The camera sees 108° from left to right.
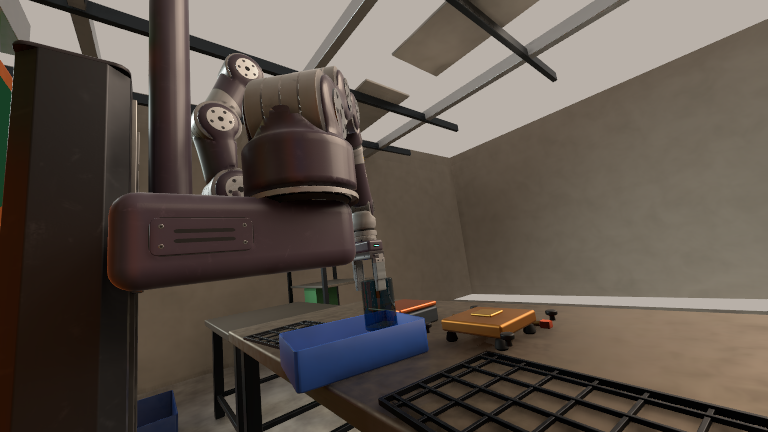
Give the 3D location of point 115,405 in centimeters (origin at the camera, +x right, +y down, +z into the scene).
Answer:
(-26.0, 18.3, 27.4)

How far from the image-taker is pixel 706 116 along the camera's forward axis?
4.118 metres

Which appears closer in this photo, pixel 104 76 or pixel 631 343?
pixel 104 76

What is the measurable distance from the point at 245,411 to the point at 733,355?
1.708 metres

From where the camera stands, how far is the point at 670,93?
4404 millimetres

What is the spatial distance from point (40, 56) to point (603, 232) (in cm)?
640.9

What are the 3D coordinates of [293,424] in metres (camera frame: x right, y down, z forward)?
(-0.674, 1.554, 2.113)

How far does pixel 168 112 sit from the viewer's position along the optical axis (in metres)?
0.412

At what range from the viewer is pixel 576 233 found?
5.375 meters

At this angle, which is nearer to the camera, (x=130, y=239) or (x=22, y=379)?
(x=130, y=239)

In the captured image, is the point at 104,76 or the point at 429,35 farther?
the point at 429,35

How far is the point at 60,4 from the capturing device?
2.018 m

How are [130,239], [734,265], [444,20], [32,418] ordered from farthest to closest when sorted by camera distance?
[734,265] → [444,20] → [32,418] → [130,239]

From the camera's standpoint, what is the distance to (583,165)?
5.289 meters

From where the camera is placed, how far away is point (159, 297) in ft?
11.051

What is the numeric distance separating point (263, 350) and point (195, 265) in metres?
0.935

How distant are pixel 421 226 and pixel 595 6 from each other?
4.499 meters

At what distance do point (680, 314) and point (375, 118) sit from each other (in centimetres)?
415.1

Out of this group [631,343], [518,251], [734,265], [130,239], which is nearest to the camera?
[130,239]

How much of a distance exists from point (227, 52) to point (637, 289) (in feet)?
21.785

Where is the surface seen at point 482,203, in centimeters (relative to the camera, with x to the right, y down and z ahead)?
(239.7, -30.4, 690.1)

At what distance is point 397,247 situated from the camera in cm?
586.9

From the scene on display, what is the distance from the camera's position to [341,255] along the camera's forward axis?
1.067 feet
